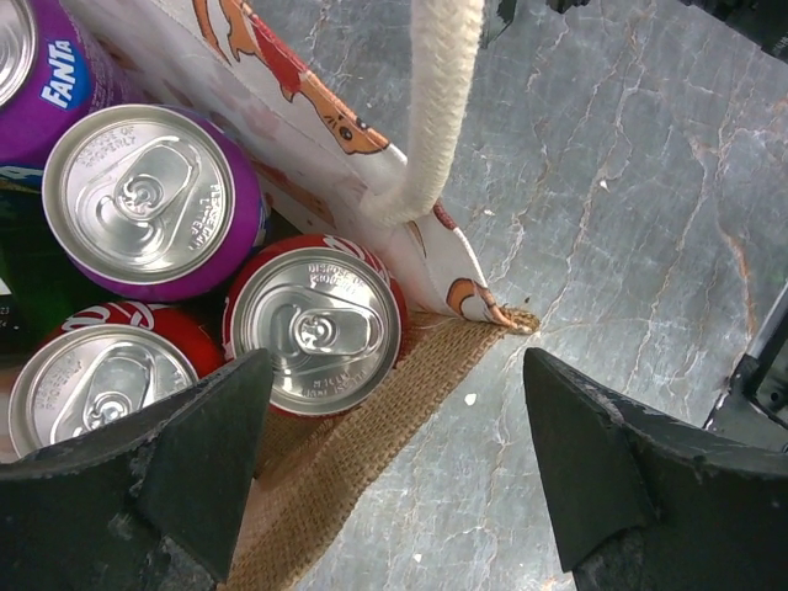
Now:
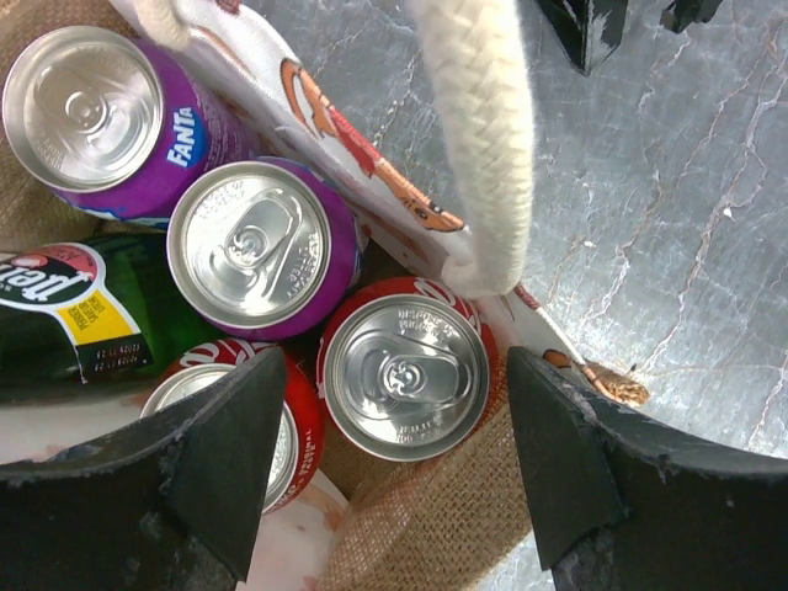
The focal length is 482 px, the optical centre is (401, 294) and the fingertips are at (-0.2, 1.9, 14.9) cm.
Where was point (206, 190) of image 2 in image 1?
[90, 133]
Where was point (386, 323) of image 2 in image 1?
[296, 277]
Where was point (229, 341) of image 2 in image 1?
[122, 304]
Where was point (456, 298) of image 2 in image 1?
[364, 253]
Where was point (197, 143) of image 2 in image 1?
[78, 83]
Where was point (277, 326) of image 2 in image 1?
[177, 282]
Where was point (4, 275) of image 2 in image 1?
out of view
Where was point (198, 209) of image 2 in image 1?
[80, 155]
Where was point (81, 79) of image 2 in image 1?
out of view
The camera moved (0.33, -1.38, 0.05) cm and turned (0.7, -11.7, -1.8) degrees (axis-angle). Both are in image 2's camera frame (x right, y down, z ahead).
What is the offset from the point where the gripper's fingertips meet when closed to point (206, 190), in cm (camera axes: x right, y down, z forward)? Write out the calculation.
In image 1: (90, 133)
Lens distortion: small
Without the rotation = (90, 133) rotated by (-0.7, 11.7, 1.8) degrees = (220, 148)
Shift in y = 148 - 190 = -42 px
Pixels from centre = 148 - 294 = -146 px
Depth = (focal length * move down - pixels from centre * move ahead) / shift = (482 * (-1.38) - (-146) * 0.05) / (-42) = (-665.16 - (-7.3)) / (-42) = -657.86 / (-42) = 15.7 cm
Right of the camera = (x - centre x) * depth / focal length = (206 - 401) * 15.7 / 482 = -6.4 cm
Down from the camera = (y - centre y) * depth / focal length = (190 - 294) * 15.7 / 482 = -3.4 cm
From the fingertips = (right, down, depth) - fingertips = (-6.4, -3.4, 15.7) - (-0.2, 1.9, 14.9) = (-6.2, -5.3, 0.8) cm
Between the fingers? no
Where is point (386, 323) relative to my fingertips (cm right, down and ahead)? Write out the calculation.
In image 1: (296, 277)
Lens distortion: small
Without the rotation = (296, 277) rotated by (-0.7, 11.7, 1.8) degrees = (397, 282)
Shift in y = 282 - 323 = -41 px
Pixels from centre = 282 - 294 = -12 px
Depth = (focal length * move down - pixels from centre * move ahead) / shift = (482 * (-1.38) - (-12) * 0.05) / (-41) = (-665.16 - (-0.6)) / (-41) = -664.56 / (-41) = 16.2 cm
Right of the camera = (x - centre x) * depth / focal length = (386 - 401) * 16.2 / 482 = -0.5 cm
Down from the camera = (y - centre y) * depth / focal length = (323 - 294) * 16.2 / 482 = 1.0 cm
From the fingertips = (right, down, depth) - fingertips = (-0.5, 1.0, 16.2) - (-0.2, 1.9, 14.9) = (-0.3, -0.9, 1.3) cm
Between the fingers? no
